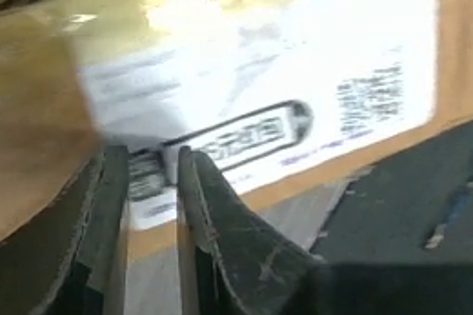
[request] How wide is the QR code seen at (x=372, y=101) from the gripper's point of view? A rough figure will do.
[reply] Maybe 16 mm.
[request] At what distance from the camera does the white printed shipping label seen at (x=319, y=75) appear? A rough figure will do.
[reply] The depth is 151 mm.
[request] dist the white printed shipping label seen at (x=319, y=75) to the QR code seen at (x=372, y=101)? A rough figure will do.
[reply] Somewhere around 16 mm.
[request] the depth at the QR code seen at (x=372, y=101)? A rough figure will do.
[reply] 159 mm, roughly.
